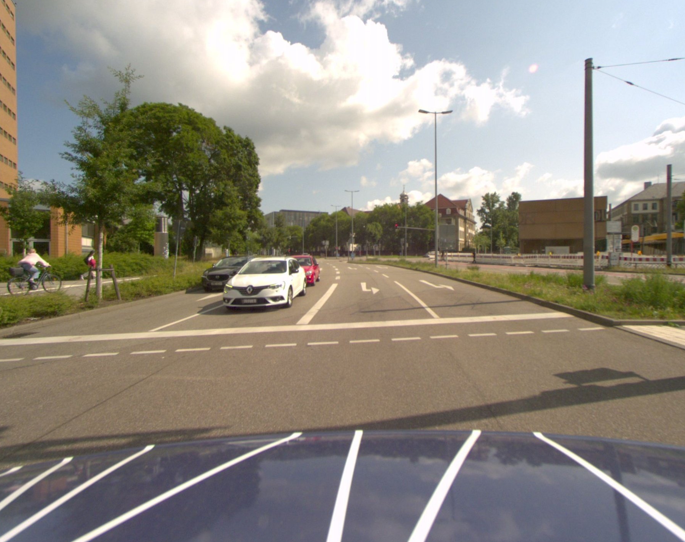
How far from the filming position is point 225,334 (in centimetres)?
760

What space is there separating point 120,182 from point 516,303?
12375 millimetres

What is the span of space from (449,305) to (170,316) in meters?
8.00

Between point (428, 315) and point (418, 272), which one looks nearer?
point (428, 315)

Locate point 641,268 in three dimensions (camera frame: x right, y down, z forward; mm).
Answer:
(20822, -178, 23156)

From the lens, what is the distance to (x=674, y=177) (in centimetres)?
2165

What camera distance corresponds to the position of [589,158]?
32.3 ft

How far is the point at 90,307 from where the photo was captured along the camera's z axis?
34.0 ft

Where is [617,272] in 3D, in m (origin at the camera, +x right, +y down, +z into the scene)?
(18.13, 0.07, 21.95)

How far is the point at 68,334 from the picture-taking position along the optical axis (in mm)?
8181

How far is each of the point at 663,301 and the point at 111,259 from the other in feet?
86.3

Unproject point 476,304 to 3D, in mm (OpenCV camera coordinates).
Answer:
(3973, 973, 10113)

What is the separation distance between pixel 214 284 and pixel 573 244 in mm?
44258

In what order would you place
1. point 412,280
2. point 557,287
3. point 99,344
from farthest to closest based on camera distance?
point 412,280
point 557,287
point 99,344

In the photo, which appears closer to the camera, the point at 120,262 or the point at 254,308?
the point at 254,308

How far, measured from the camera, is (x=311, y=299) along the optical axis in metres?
12.5

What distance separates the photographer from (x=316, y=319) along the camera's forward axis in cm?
875

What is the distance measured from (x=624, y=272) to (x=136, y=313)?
26.6 metres

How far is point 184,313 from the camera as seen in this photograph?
10671mm

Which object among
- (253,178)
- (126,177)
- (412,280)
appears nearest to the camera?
(126,177)

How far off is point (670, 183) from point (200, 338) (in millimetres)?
29603

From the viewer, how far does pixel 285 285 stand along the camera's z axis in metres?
9.90
